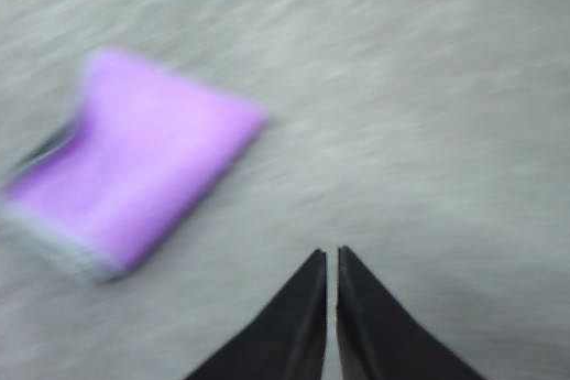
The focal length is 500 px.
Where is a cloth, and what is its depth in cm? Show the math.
Location: (134, 164)
Edge pixels: (41, 248), (188, 77)
Span in pixels = √((188 - 41)² + (248 - 77)²) = 225 px
Physical span ≈ 13.4 cm
Depth = focal length × physical span / span in pixels = 500 × 13.4 / 225 = 29.8 cm
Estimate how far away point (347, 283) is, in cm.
10.4
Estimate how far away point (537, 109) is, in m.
0.299
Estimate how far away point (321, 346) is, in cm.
10.8
